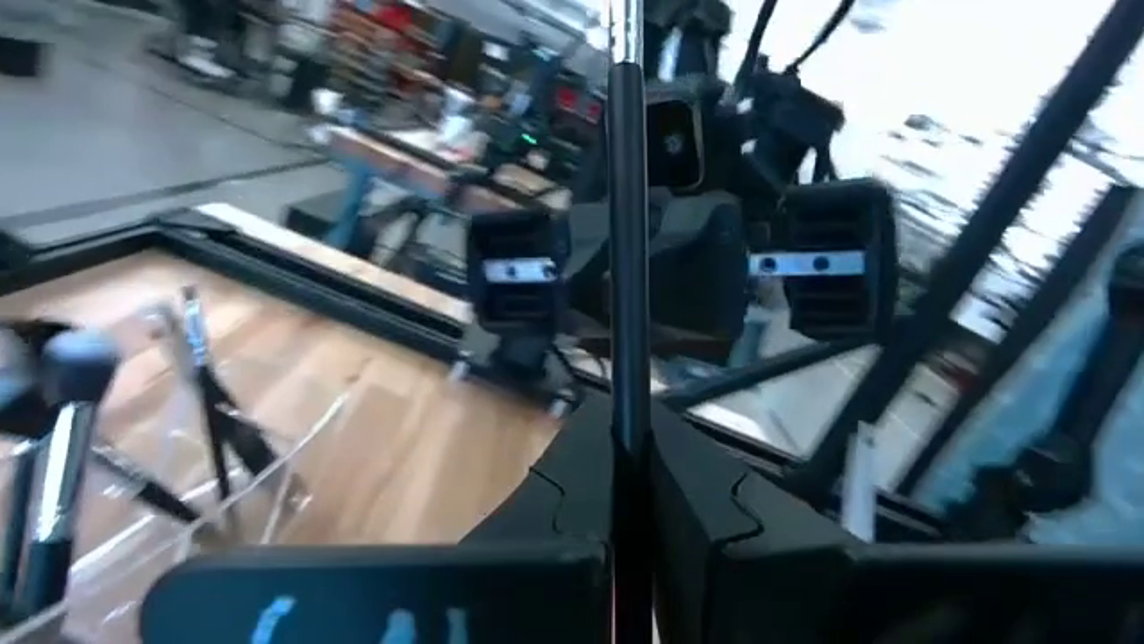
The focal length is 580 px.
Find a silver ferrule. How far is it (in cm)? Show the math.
Pixel: (74, 430)
Endpoints: (48, 540), (75, 403)
Span in pixels = √((75 − 48)² + (540 − 403)²) = 140 px
Actual span ≈ 4.6 cm
Depth = focal length × actual span ÷ span in pixels = 580 × 4.6 ÷ 140 = 19.1 cm
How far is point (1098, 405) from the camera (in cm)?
62.0
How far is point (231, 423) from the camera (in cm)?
28.4
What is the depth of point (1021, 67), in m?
2.76
